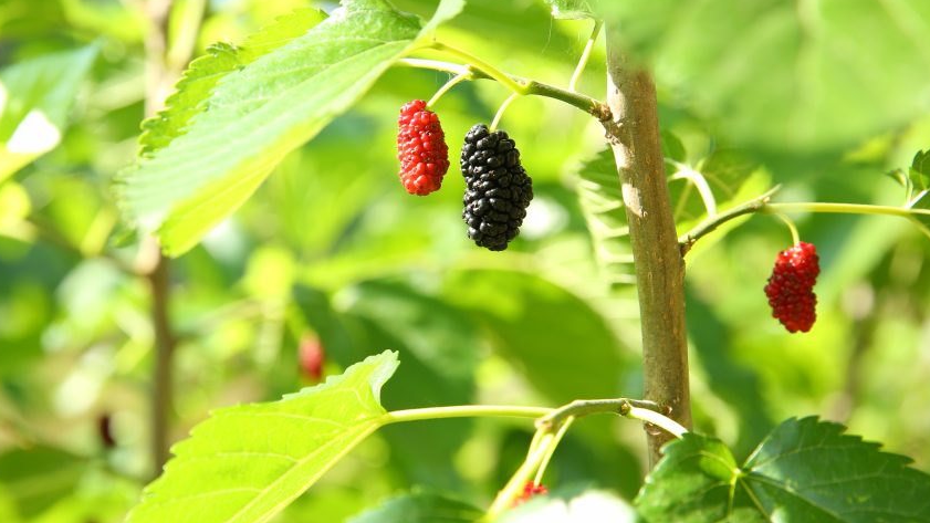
The vector from the black mulberry seen at x=493, y=187 to the green stem seen at x=531, y=84 has a length of 2.9 centimetres.
The black mulberry seen at x=493, y=187 is approximately 1.4 centimetres in width.
Width-wise, the green stem seen at x=531, y=84 comes in at 0.2 centimetres.
In this image, the depth of the red mulberry seen at x=420, y=148 is roughly 23.3 centimetres.
The real width of the red mulberry seen at x=420, y=148 is roughly 1.0 centimetres.
